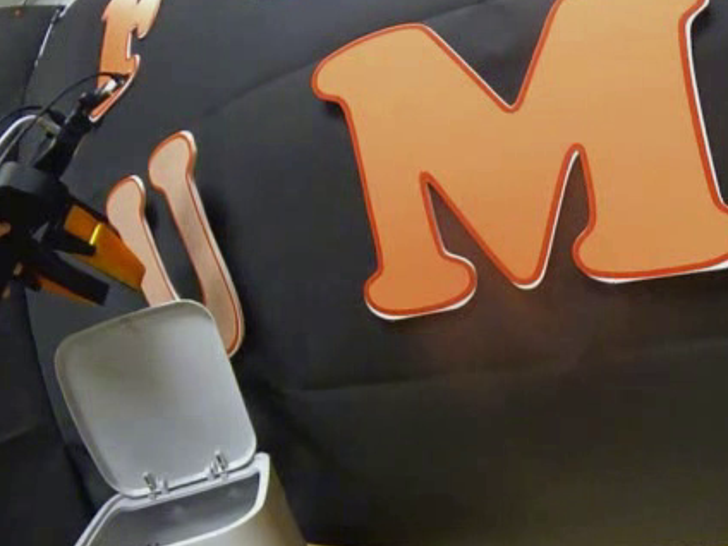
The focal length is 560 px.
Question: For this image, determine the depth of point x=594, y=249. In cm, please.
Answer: 52.3

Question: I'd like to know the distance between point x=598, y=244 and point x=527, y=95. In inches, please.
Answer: 7.7

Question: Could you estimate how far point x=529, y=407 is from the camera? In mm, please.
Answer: 599

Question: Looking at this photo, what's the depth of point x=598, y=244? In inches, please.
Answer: 20.5

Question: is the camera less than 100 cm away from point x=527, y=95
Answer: Yes

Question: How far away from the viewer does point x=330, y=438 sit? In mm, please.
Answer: 773

